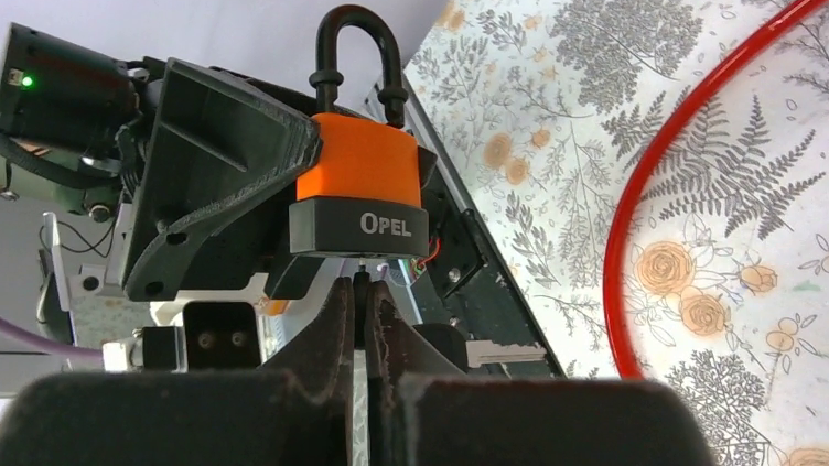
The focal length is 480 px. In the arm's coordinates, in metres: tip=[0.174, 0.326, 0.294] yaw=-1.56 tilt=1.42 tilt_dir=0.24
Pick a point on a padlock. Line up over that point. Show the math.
Padlock: at (359, 218)
Going straight down, the gripper lands at: (752, 359)
Gap right in the image ~ 0.019 m (measured parallel to the ground, though from here the point appears left of the landing spot)
Gap up in the image ~ 0.012 m
Image right, in the arm's axes = (cos(yaw), sin(yaw)) = (cos(-1.56), sin(-1.56)) = (0.011, -1.000)
Image up, in the arm's axes = (-sin(yaw), cos(yaw)) = (1.000, 0.011)
Move = gap right * image right + gap up * image up = 0.019 * (0.011, -1.000) + 0.012 * (1.000, 0.011) = (0.012, -0.019) m
Goal = tip + move = (0.174, 0.326) + (0.012, -0.019) = (0.186, 0.307) m
Distance to move = sqrt(0.012**2 + (-0.019)**2) = 0.022 m
Already lined up (within 0.02 m)? 0.022 >= 0.02, so no
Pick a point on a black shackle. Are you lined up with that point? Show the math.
Black shackle: at (350, 14)
Going straight down, the gripper lands at: (752, 359)
Gap right in the image ~ 0.021 m (measured parallel to the ground, though from here the point appears left of the landing spot)
Gap up in the image ~ 0.084 m
Image right, in the arm's axes = (cos(yaw), sin(yaw)) = (cos(-1.56), sin(-1.56)) = (0.011, -1.000)
Image up, in the arm's axes = (-sin(yaw), cos(yaw)) = (1.000, 0.011)
Move = gap right * image right + gap up * image up = 0.021 * (0.011, -1.000) + 0.084 * (1.000, 0.011) = (0.084, -0.020) m
Goal = tip + move = (0.174, 0.326) + (0.084, -0.020) = (0.258, 0.306) m
Distance to move = sqrt(0.084**2 + (-0.020)**2) = 0.086 m
Lined up (within 0.02 m)? 0.086 >= 0.02, so no
